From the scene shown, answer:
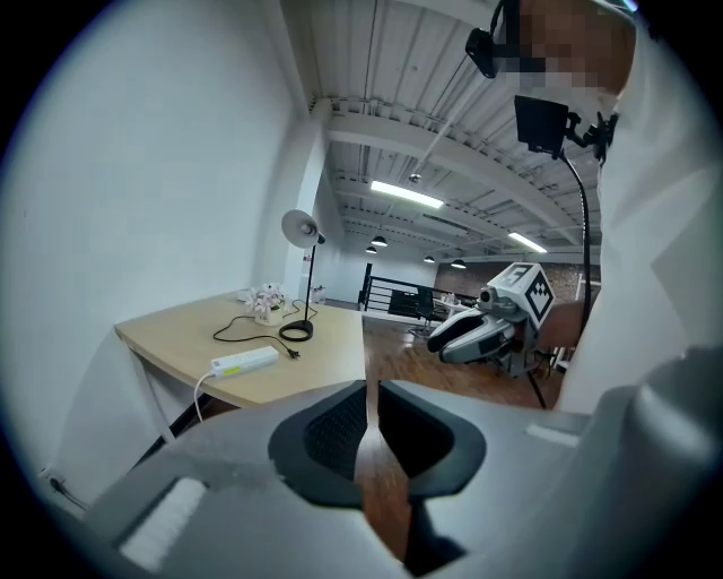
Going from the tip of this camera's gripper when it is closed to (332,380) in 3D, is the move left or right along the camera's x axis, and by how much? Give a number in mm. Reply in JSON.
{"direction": "left", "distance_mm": 94}

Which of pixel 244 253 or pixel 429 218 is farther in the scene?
pixel 429 218

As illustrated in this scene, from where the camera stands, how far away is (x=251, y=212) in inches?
41.93

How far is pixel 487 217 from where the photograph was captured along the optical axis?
294.9 cm

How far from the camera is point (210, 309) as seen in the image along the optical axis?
0.66 metres

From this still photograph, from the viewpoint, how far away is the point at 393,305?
3598 mm

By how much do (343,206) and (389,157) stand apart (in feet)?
6.82

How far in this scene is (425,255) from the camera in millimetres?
4353

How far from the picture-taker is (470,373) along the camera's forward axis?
2.03 meters

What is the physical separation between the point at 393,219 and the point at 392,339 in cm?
293.4

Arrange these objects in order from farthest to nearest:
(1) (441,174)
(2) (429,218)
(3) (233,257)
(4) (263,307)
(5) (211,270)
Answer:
(2) (429,218) → (1) (441,174) → (3) (233,257) → (5) (211,270) → (4) (263,307)

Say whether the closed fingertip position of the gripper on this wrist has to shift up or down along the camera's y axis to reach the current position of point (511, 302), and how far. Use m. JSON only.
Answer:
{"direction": "up", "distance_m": 0.039}

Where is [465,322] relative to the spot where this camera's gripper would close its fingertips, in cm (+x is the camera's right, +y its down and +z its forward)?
(14.6, -0.7, 12.3)

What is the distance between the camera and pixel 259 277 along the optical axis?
1.38m

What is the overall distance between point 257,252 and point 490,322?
61.13 inches

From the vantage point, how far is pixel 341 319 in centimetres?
98.3

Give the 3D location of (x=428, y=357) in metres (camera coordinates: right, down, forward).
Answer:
(0.965, 0.981, 2.347)

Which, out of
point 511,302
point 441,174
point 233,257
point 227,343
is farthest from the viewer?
point 441,174

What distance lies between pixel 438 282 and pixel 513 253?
2237 millimetres

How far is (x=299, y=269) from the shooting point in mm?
1765

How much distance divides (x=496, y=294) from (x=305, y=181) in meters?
1.68

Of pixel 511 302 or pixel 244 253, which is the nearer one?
pixel 511 302

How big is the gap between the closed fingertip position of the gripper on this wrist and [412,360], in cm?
239.4

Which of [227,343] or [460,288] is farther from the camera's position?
[460,288]

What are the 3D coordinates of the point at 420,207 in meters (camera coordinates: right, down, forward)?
(1.179, -1.735, 3.209)

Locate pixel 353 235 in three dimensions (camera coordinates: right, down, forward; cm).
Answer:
(-26.5, -142.7, 421.8)

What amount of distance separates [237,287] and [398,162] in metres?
2.63
